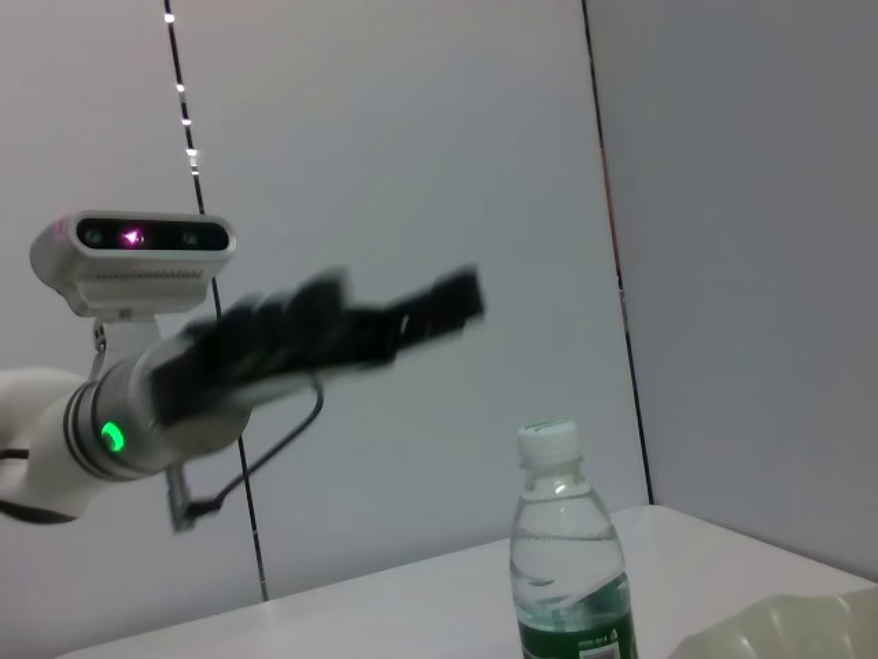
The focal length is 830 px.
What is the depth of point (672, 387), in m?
0.82
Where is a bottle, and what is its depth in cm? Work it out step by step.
Location: (565, 551)
Opposite edges: (510, 550), (618, 537)
Apparent size = sqrt((618 - 510)^2 + (550 - 537)^2) = 109 px
Real size: about 5.6 cm
Depth = focal length * real size / apparent size = 830 * 5.6 / 109 = 42.6 cm
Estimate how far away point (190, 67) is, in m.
0.76
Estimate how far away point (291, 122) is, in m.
0.79
